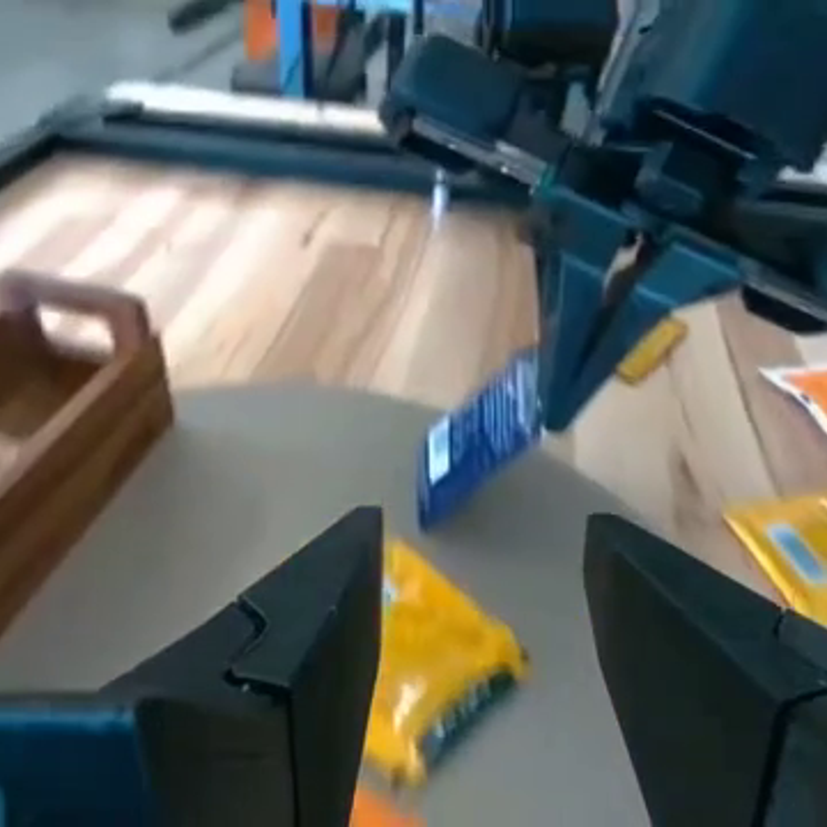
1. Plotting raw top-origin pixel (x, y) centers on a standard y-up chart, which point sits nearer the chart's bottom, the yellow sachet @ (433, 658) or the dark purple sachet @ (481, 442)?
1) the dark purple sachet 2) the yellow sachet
1) the dark purple sachet
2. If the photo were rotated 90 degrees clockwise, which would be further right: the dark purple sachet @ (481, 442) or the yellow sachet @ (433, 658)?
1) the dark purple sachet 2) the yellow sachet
1) the dark purple sachet
